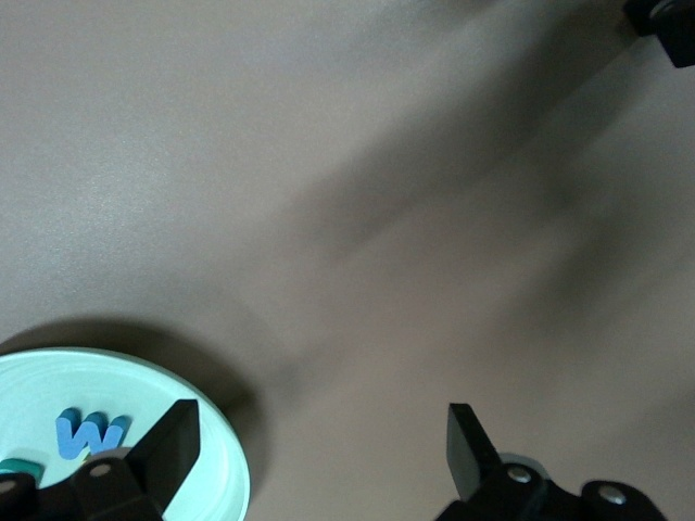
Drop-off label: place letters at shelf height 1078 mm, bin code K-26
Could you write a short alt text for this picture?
A robot gripper reaches over a pale green round dish holding a blue letter W on a plain grey surface.
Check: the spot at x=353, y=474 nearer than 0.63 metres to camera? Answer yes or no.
Yes.
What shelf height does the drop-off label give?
1078 mm
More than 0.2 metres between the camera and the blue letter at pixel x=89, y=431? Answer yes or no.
Yes.
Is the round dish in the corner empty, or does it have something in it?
It has something in it
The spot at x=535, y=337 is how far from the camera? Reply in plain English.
Measured from the camera, the spot at x=535, y=337 is 0.294 metres away.
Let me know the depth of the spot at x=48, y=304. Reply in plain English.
The distance between the camera and the spot at x=48, y=304 comes out to 0.240 metres.
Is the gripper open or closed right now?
The gripper is open, with its dark fingers spread well apart.
